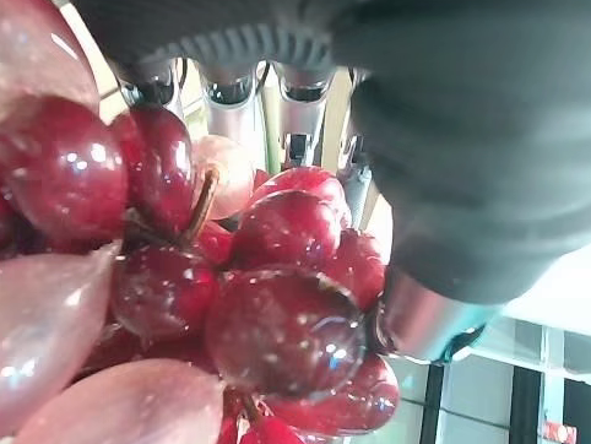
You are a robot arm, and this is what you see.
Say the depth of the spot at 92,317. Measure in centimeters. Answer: 7.4 centimeters
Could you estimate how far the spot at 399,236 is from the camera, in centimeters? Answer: 7.2 centimeters
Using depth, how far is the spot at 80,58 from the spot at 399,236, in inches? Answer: 2.8 inches
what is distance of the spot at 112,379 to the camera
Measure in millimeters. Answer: 73 millimeters
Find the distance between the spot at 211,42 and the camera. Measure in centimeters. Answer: 7.2 centimeters
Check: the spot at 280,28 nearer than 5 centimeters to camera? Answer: no
